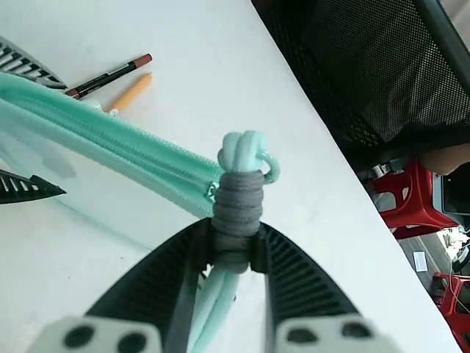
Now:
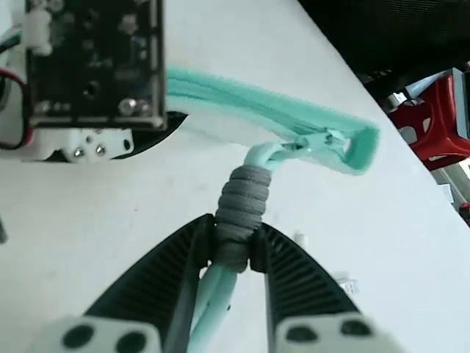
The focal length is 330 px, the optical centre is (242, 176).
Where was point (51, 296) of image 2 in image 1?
[24, 338]
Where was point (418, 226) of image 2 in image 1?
[387, 299]
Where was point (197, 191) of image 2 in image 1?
hidden
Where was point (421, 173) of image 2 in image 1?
[392, 246]
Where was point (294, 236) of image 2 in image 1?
hidden
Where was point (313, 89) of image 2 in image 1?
[298, 159]
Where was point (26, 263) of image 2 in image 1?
[4, 303]
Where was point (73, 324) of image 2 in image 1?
on the gripper
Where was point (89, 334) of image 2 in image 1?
on the gripper
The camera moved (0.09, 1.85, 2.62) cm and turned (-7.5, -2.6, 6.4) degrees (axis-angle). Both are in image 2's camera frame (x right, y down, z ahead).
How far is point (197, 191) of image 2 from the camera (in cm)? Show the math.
Same point in image 1: hidden, so can't triangulate
Depth ≈ 34.2 cm
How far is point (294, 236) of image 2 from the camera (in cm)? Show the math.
Same point in image 1: hidden, so can't triangulate
Depth ≈ 38.5 cm
